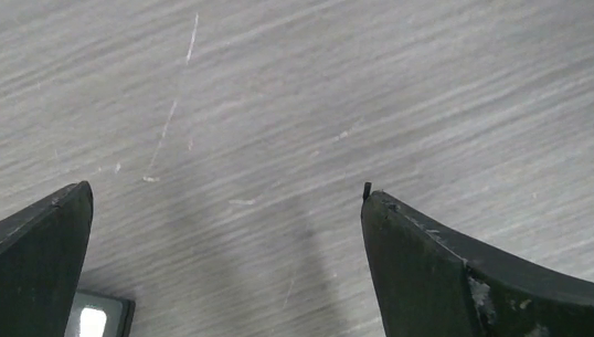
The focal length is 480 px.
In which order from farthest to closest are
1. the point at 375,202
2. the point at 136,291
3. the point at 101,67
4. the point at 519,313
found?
the point at 101,67 → the point at 136,291 → the point at 375,202 → the point at 519,313

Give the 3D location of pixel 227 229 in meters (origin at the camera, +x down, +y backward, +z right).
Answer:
(0.029, -0.227, -0.033)

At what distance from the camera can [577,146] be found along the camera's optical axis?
0.783 ft

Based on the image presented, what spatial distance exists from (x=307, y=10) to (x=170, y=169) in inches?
4.43

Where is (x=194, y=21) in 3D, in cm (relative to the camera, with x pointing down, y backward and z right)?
(-8.1, -25.6, -5.7)

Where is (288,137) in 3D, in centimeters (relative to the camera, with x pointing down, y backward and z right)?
(-1.5, -23.9, -0.5)

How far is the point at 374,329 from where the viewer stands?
0.709 ft

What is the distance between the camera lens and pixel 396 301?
0.413ft

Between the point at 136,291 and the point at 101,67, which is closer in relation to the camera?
the point at 136,291

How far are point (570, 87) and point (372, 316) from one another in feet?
0.48

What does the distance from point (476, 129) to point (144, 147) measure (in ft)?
0.54

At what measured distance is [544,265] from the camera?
0.22m

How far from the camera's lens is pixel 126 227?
226mm

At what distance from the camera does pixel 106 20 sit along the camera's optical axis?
0.26m

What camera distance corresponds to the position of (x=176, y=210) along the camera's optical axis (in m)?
0.23

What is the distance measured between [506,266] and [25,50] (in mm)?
263

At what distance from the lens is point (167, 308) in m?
0.22

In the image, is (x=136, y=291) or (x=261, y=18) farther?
(x=261, y=18)

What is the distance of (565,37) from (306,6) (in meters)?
0.13

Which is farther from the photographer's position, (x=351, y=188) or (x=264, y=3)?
(x=264, y=3)

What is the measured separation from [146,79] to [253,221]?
9.6cm

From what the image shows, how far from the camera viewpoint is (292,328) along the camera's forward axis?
216 millimetres

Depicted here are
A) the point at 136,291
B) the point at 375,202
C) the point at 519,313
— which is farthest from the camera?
the point at 136,291
